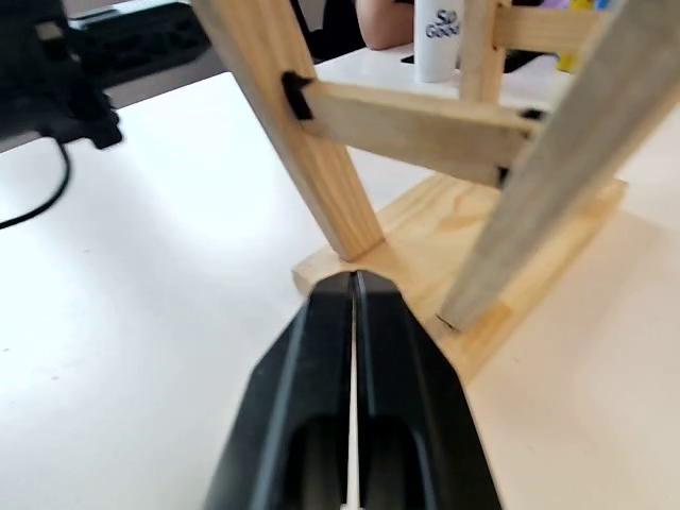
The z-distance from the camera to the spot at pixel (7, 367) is 21.7 centimeters.
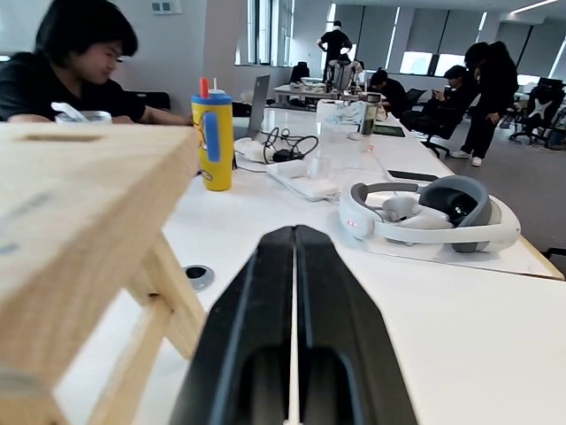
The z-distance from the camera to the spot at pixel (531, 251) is 49.4 centimeters.
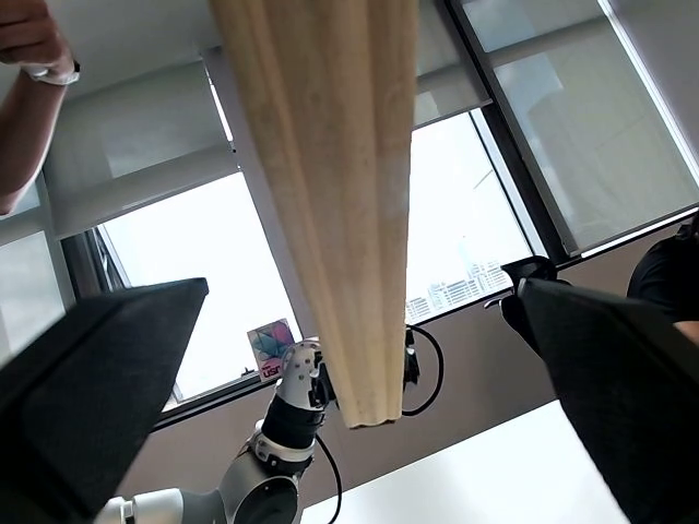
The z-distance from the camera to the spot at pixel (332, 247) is 10.4 centimeters.
